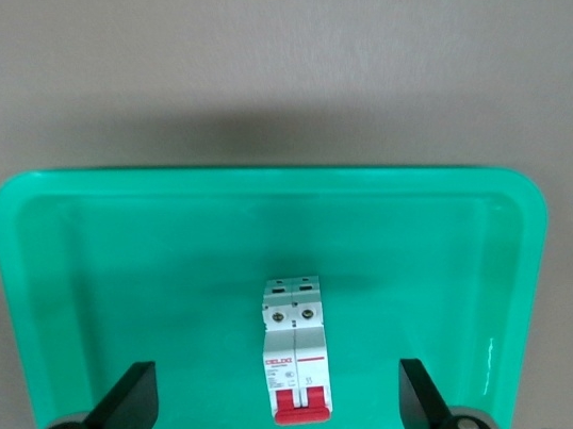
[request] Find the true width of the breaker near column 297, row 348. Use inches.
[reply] Approx. 1.4 inches.
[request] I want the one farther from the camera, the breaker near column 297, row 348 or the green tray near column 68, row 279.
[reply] The green tray.
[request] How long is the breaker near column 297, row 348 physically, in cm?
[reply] Approx. 8.9 centimetres.
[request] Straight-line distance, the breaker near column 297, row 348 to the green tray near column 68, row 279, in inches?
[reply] Approx. 6.6 inches.
